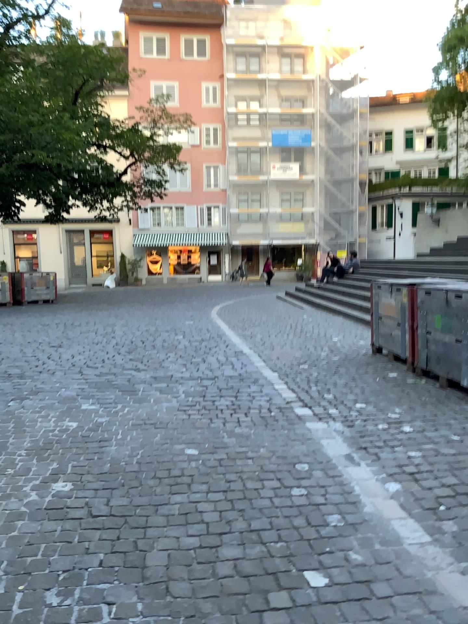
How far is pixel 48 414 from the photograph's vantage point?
4004 mm

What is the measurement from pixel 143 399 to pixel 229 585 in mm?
2588

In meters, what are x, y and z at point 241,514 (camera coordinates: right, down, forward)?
(0.04, 1.03, 2.55)

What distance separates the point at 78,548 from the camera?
2246 mm

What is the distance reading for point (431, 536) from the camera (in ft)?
7.75

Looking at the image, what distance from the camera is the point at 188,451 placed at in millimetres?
3363

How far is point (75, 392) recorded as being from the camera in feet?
15.2

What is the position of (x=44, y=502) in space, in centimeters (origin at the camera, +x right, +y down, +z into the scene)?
(-96, 100, 264)

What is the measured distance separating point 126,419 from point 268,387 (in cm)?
145

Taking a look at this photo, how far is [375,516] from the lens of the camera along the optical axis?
2.53m

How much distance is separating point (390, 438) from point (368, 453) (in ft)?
1.04

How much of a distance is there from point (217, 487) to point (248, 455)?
496 mm

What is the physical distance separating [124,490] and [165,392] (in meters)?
1.93

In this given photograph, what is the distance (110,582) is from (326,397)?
2.84 metres

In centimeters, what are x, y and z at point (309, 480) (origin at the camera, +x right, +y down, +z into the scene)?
(43, 99, 294)

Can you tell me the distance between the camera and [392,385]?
15.7ft

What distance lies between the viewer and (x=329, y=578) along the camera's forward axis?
6.78 feet

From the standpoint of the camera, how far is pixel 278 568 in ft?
6.98
